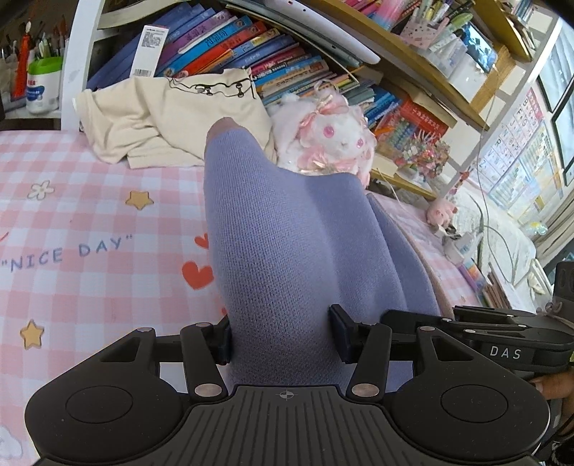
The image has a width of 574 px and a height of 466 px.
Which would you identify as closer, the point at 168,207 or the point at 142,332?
the point at 142,332

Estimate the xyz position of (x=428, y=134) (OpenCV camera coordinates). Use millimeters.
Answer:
(374, -299, 597)

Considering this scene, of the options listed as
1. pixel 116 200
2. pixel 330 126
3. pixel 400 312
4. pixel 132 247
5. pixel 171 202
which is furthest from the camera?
pixel 330 126

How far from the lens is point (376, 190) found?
0.622 metres

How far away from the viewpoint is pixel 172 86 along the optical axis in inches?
13.23

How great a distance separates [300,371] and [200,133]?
0.363 m

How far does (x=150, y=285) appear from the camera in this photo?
0.722ft

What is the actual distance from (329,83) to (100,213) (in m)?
0.469

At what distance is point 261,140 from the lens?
1.328 ft

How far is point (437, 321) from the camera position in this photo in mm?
152

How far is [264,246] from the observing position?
0.436 feet

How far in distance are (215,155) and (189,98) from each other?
272 mm

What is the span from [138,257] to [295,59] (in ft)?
1.389

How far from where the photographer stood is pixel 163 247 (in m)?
0.254

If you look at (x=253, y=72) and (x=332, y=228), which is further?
(x=253, y=72)

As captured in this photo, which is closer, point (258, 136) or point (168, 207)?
point (168, 207)

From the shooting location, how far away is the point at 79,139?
0.970ft

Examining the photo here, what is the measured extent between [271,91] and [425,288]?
17.56 inches

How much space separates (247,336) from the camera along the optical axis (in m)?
0.113

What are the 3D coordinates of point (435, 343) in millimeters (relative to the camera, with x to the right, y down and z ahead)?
(54, 35, 83)

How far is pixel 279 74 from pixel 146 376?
0.510 meters

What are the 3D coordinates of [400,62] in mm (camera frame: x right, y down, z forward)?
(236, -390, 430)

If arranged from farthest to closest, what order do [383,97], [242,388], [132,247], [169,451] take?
[383,97]
[132,247]
[242,388]
[169,451]
